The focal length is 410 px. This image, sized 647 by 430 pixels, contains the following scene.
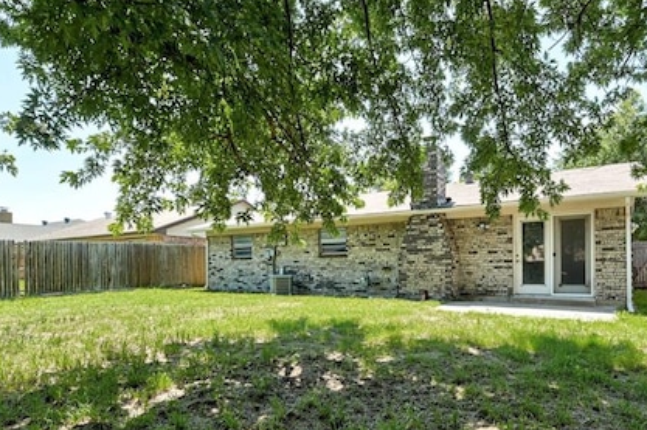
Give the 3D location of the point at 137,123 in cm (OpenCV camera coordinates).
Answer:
(-189, -92, 467)

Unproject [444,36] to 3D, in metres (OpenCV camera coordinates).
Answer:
(1.39, -1.99, 4.73)

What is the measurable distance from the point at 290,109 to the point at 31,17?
216 centimetres

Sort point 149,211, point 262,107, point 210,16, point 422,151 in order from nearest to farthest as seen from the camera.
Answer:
point 210,16, point 262,107, point 422,151, point 149,211

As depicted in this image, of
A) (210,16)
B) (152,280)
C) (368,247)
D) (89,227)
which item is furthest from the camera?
(89,227)

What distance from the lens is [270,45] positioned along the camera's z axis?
3345 mm

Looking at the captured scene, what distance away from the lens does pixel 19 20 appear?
4008 millimetres

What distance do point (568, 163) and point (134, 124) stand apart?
5.15 meters

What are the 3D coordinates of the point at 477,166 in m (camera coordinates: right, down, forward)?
(2.01, -0.61, 5.24)

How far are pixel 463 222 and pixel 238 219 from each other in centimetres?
680

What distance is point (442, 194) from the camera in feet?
36.5

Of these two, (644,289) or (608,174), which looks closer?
(608,174)

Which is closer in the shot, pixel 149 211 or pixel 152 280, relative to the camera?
pixel 149 211

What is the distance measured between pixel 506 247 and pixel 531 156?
5891 mm

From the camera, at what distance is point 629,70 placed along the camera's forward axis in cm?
450

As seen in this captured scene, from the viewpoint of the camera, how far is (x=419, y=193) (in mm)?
5911

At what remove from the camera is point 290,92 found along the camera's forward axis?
172 inches

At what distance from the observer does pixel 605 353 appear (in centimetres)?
447

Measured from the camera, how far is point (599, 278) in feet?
29.1

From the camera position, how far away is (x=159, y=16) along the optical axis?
282 cm

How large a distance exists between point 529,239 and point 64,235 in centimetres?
2739

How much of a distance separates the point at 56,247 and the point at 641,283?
1983 cm

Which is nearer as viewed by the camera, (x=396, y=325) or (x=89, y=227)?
(x=396, y=325)
